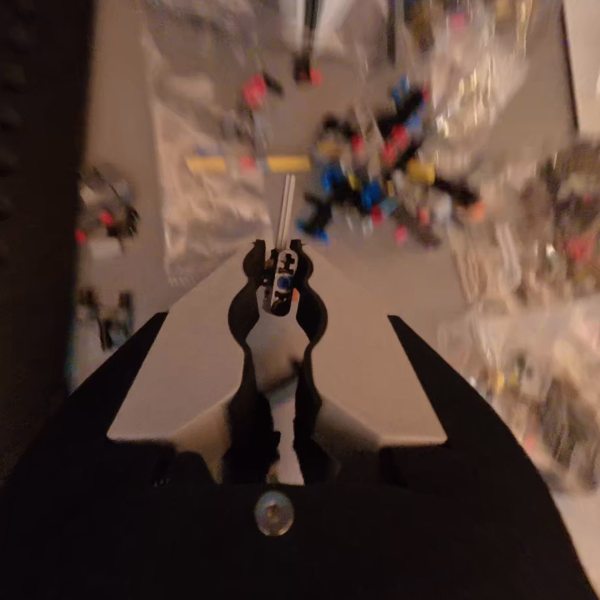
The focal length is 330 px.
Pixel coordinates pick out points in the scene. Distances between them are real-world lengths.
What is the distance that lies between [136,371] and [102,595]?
0.04 m

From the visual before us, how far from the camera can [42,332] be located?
0.15m

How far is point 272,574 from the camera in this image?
4.6 centimetres

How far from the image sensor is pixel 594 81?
252 mm

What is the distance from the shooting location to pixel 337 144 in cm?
18.8

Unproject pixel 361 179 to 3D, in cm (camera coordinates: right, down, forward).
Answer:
(2.8, -5.6, 15.3)

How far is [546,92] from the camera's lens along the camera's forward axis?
0.25 meters

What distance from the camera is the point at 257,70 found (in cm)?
19.9

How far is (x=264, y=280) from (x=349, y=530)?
0.292ft

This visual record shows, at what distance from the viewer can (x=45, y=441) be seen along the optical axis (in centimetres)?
6.1

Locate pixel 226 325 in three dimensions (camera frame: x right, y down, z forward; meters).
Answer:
(-0.020, 0.006, 0.088)

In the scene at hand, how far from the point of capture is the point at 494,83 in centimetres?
22.5

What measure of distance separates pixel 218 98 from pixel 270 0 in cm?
7.5

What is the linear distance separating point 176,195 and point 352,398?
158 millimetres

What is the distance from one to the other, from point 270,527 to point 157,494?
0.70 inches

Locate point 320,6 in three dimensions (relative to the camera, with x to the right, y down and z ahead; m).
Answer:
(0.006, -0.095, 0.104)

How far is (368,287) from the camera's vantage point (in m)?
0.20
